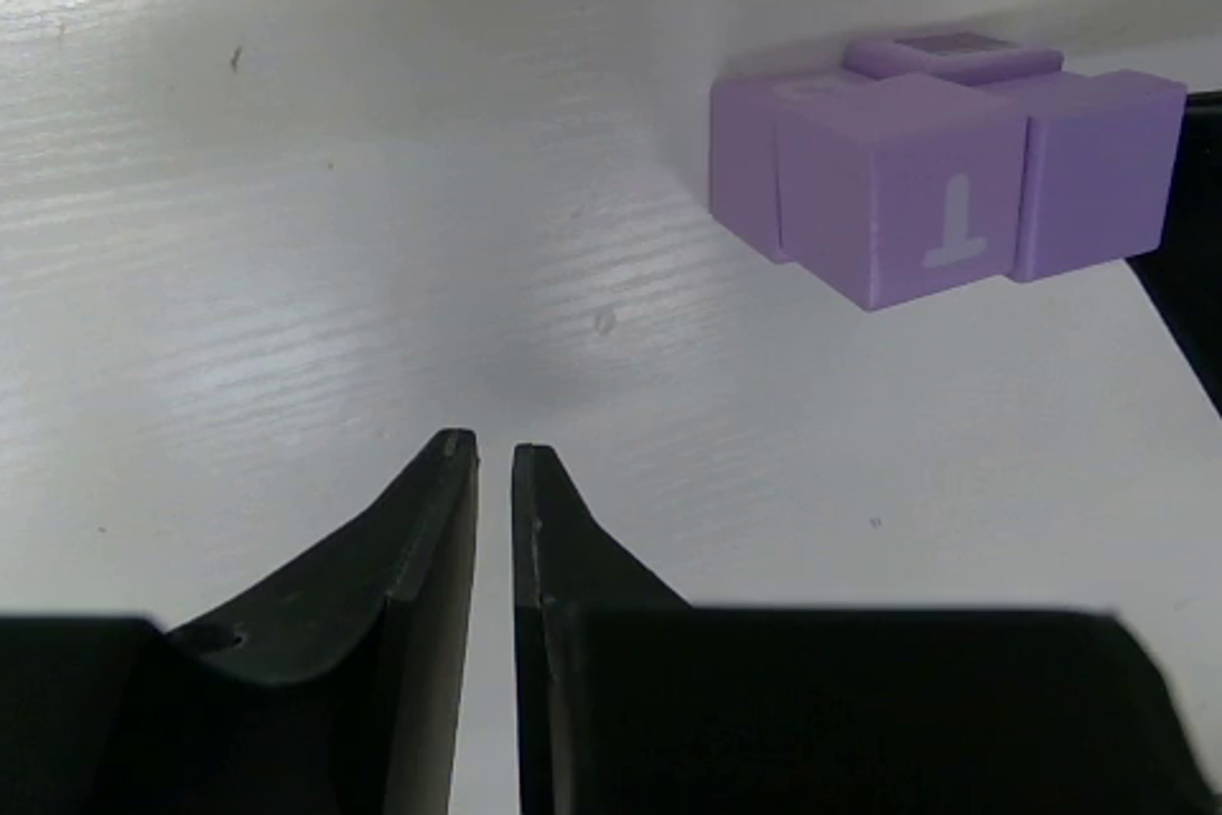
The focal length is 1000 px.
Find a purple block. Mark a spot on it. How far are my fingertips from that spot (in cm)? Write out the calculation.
Where the fingertips would meet: pixel (488, 457), depth ≈ 14.9 cm
Purple block: pixel (963, 57), depth ≈ 18.8 cm
Forward = object depth - fingertip depth = 18.8 - 14.9 = 3.9 cm
Right of the fingertips ≈ 8.8 cm
Down from the fingertips ≈ -7.1 cm
Total distance = √(forward² + right² + down²) = √(3.9² + 8.8² + (-7.1)²) = 12.0 cm
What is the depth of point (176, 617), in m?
0.228
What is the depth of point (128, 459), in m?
0.208
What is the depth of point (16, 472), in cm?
20.2
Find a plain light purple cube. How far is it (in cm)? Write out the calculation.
Location: (1103, 133)
Edge pixels: (1084, 76), (1109, 260)
Apparent size = √((1109 - 1084)² + (260 - 76)²) = 186 px
True size ≈ 3.2 cm
Distance = focal length · true size / apparent size = 1000 · 3.2 / 186 = 17.2 cm
